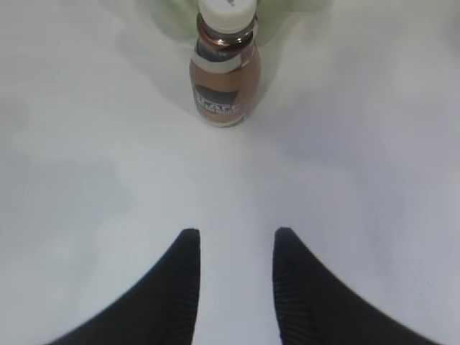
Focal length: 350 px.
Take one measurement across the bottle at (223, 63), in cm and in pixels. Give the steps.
Physical size ≈ 5.1 cm
Opposite edges: (190, 63), (259, 63)
Size in pixels = 259 − 190 = 69 px
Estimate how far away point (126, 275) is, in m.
0.319
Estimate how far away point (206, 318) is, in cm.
31.3
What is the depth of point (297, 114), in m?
0.354
